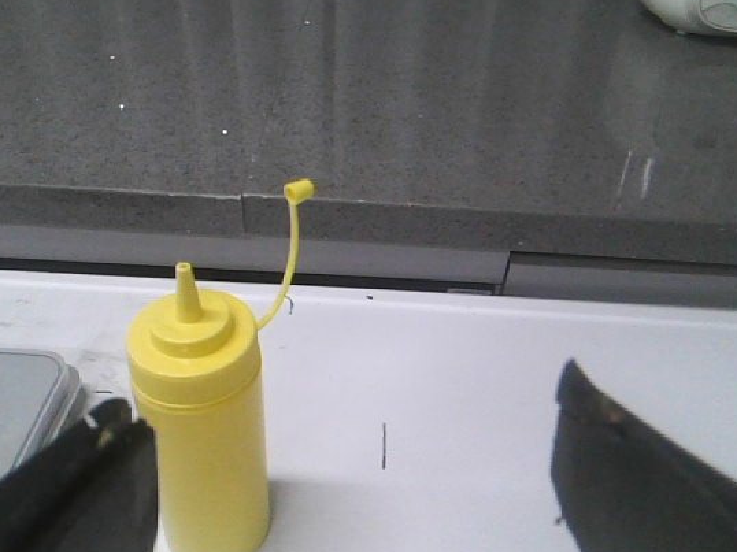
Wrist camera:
[request] The bottle at column 192, row 341 sits on which side of the fingers, left or right?
[reply] left
[request] Along the approach direction, how far must the gripper still advance to reach the bottle at column 192, row 341?
[reply] approximately 0.166 metres
